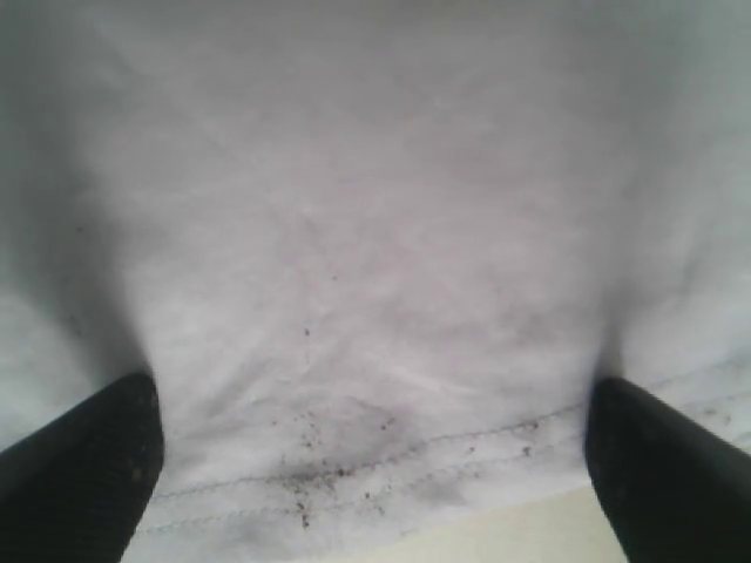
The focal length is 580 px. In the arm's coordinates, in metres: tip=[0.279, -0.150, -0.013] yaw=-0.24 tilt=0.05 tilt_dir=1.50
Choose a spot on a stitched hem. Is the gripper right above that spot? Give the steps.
Stitched hem: at (387, 463)
Where the gripper would land: (370, 412)
Error right in the image ~ 0.004 m
Error up in the image ~ -0.010 m
Image right, in the arm's axes = (cos(yaw), sin(yaw)) = (cos(-0.24), sin(-0.24)) = (0.971, -0.238)
Image up, in the arm's axes = (-sin(yaw), cos(yaw)) = (0.238, 0.971)
Move = error right * image right + error up * image up = 0.004 * (0.971, -0.238) + (-0.010) * (0.238, 0.971) = (0.002, -0.011) m
Target = tip + move = (0.279, -0.150) + (0.002, -0.011) = (0.281, -0.161) m
Distance to move = sqrt(0.002**2 + (-0.011)**2) = 0.011 m
Lined up (within 0.02 m)? 0.011 < 0.02, so yes
